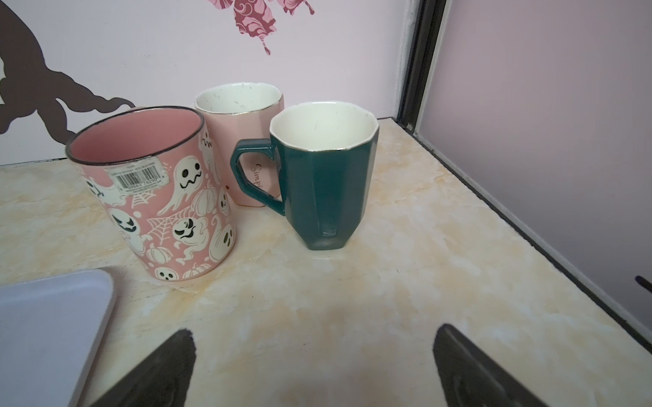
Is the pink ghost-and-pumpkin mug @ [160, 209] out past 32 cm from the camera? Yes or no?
No
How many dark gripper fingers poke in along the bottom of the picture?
Two fingers
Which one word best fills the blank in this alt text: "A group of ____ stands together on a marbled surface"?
Mugs
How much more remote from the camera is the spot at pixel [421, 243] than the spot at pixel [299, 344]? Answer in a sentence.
Relative to the spot at pixel [299, 344], the spot at pixel [421, 243] is further back by 7.3 cm.
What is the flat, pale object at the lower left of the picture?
It is a pale tray with a rounded corner.
